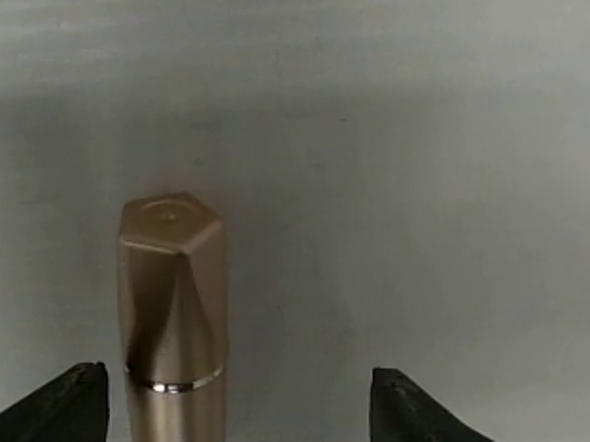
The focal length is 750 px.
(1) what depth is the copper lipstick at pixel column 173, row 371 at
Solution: about 13.6 cm
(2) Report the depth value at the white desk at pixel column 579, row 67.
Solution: about 13.7 cm
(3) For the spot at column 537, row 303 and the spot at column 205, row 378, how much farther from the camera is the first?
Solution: about 2.8 cm
